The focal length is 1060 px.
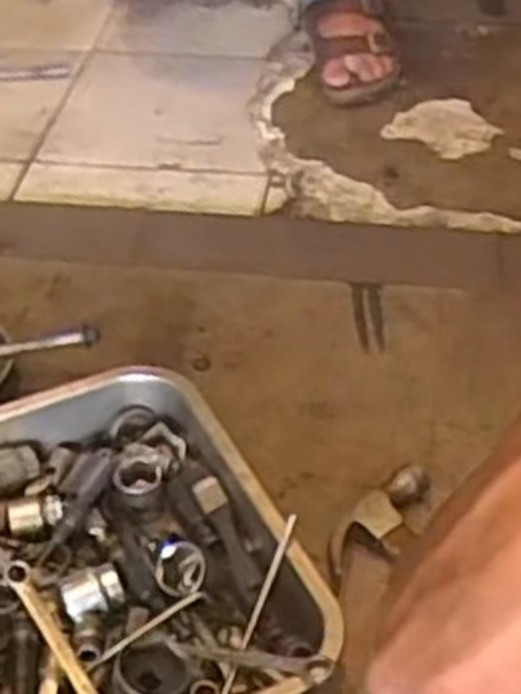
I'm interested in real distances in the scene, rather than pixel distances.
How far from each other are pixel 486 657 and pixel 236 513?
0.615m

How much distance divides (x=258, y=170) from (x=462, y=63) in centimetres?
43.3

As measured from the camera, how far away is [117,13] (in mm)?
1837

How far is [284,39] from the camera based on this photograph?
1804mm

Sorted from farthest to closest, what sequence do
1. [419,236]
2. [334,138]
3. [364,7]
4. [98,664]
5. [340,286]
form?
[364,7], [334,138], [419,236], [340,286], [98,664]

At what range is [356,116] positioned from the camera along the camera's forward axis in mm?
1478

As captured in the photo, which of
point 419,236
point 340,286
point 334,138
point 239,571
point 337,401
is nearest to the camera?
point 239,571

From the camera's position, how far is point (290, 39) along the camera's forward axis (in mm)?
1778

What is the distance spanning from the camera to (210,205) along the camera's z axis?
1348 millimetres

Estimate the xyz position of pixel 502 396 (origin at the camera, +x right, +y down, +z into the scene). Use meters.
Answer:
(0.233, 0.048, 1.019)

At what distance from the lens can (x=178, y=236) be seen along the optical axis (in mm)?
1314

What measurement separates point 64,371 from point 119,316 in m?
0.122

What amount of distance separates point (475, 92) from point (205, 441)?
920mm

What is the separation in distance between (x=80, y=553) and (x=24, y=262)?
1.584 ft

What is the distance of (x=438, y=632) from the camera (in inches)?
9.80

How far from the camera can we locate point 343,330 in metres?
1.080

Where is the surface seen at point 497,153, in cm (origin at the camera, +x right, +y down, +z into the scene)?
(30.5, -24.6, 140.2)

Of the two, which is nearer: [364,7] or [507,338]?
[507,338]

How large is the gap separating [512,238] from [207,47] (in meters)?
0.764

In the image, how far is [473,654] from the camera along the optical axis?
9.37 inches

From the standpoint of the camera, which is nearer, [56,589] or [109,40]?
[56,589]

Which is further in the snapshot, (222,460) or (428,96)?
(428,96)

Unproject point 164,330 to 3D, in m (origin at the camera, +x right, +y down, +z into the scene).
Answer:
(-0.101, -0.016, 1.118)
